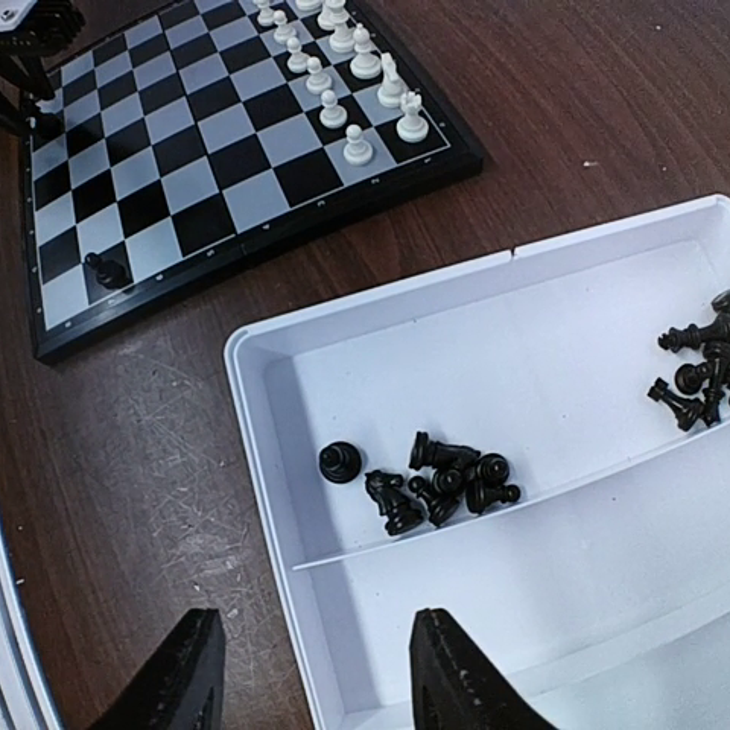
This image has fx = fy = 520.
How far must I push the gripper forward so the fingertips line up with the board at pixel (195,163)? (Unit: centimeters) 25.2 centimeters forward.
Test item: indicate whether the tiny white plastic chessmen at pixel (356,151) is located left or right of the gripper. Right, that's it.
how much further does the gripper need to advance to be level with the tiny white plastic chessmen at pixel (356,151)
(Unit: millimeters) I'd say 223 millimeters.
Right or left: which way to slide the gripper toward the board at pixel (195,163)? Hmm, left.
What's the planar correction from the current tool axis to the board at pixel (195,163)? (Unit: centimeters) The in-plane displacement from the gripper axis to the board at pixel (195,163) amounts to 7.1 centimeters to the left and 7.9 centimeters up.
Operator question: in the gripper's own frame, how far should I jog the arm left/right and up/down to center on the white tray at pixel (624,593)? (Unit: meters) To center the white tray at pixel (624,593) on the tool axis, the gripper moves 0.145 meters to the right and 0.090 meters down.
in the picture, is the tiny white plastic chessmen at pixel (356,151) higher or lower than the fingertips In the picture, the tiny white plastic chessmen at pixel (356,151) appears higher than the fingertips.
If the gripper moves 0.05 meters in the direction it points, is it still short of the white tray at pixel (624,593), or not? Yes.
